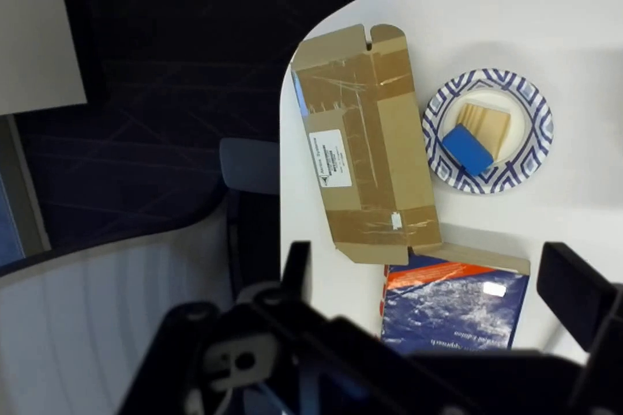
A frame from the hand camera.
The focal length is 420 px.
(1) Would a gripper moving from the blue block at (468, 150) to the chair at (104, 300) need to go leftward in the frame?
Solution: yes
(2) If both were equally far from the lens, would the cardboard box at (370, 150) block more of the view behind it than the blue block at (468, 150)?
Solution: yes
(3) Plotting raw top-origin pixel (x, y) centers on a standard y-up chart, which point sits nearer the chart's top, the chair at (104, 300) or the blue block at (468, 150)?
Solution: the chair
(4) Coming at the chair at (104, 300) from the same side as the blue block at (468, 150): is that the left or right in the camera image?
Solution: right
